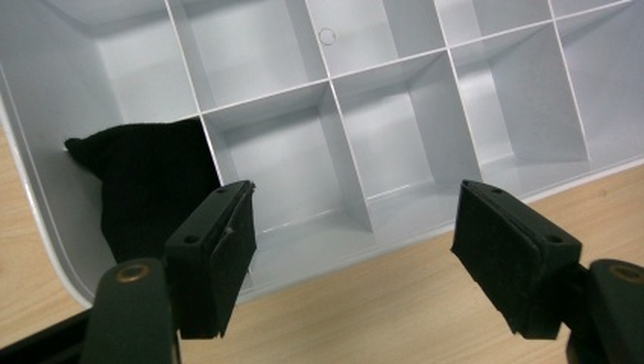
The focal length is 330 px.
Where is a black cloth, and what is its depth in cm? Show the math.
Pixel: (148, 160)
Opposite edges: (102, 201), (212, 167)
Size in the image = sqrt((212 - 102)^2 + (201 - 167)^2) = 115 px
True size ≈ 5.0 cm
Distance from the camera = focal length * true size / size in the image = 330 * 5.0 / 115 = 14.3 cm
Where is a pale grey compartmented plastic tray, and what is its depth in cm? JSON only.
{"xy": [368, 100], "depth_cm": 21.3}
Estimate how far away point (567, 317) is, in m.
0.07
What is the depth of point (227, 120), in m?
0.17
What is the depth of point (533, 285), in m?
0.07
